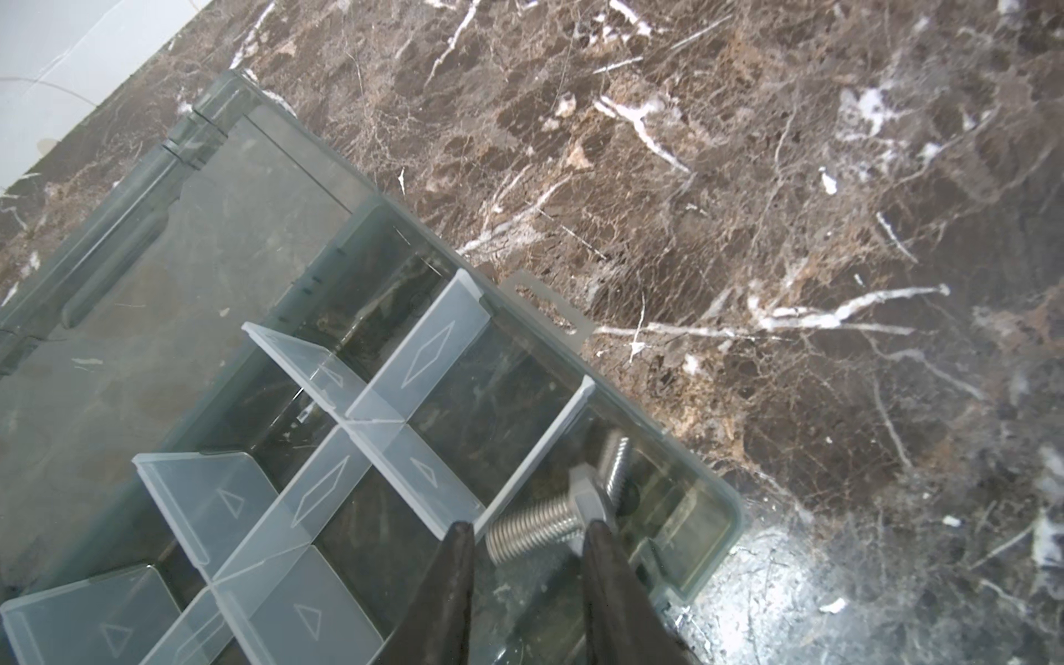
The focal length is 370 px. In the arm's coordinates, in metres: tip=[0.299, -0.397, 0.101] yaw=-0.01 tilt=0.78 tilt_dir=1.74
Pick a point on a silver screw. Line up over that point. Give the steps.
Silver screw: at (532, 527)
Where the gripper would land: (552, 510)
Gap right in the image ≈ -0.009 m
Gap up in the image ≈ -0.006 m
Image right, in the arm's axes = (cos(yaw), sin(yaw)) = (cos(-0.01), sin(-0.01)) = (1.000, -0.010)
Image up, in the arm's axes = (-sin(yaw), cos(yaw)) = (0.010, 1.000)
Move = gap right × image right + gap up × image up = -0.009 × (1.000, -0.010) + (-0.006) × (0.010, 1.000) = (-0.009, -0.006) m
Target = tip + move = (0.299, -0.397) + (-0.009, -0.006) = (0.290, -0.403) m
Length of the move = √((-0.009)² + (-0.006)²) = 0.011 m
Lined up before the move (within 0.02 m)? 0.011 < 0.02, so yes
